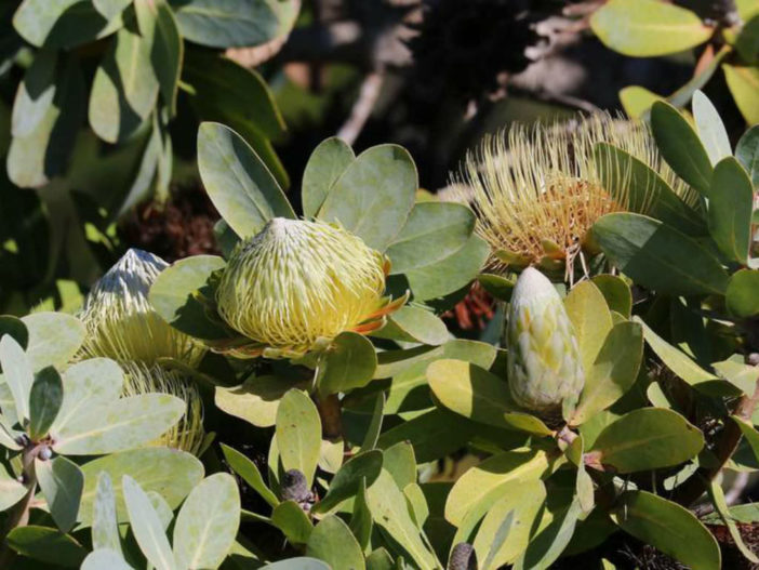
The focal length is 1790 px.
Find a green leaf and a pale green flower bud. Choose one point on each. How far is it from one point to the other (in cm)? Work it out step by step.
Green leaf: pixel (658, 255), depth: about 95.6 cm
Pale green flower bud: pixel (542, 347), depth: about 91.0 cm
Difference across the image: about 8.2 cm
Depth difference = 95.6 - 91.0 = 4.6 cm
Total distance = sqrt(difference across the image^2 + depth difference^2) = sqrt(8.2^2 + 4.6^2) = 9.4 cm
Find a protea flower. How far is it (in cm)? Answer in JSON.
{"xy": [551, 187], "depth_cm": 103.9}
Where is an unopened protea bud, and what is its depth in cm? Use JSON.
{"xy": [303, 285], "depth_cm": 93.8}
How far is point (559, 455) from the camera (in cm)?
95.0
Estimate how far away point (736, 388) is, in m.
0.935
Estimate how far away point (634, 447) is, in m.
0.923
